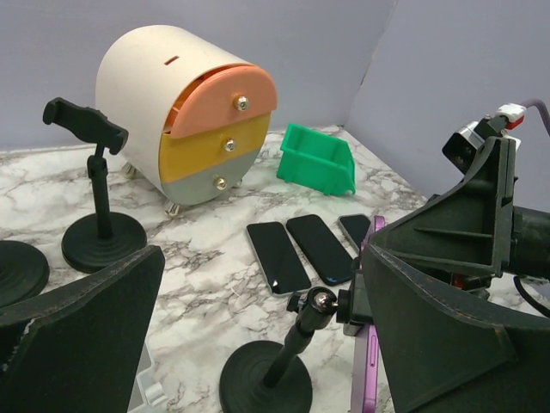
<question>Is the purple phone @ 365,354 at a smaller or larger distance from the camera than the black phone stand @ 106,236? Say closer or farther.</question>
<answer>closer</answer>
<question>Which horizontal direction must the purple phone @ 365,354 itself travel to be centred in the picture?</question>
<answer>left</answer>
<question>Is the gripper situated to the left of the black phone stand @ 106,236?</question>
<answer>Nope</answer>
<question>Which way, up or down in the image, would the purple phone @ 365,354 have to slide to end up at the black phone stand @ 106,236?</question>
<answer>up</answer>
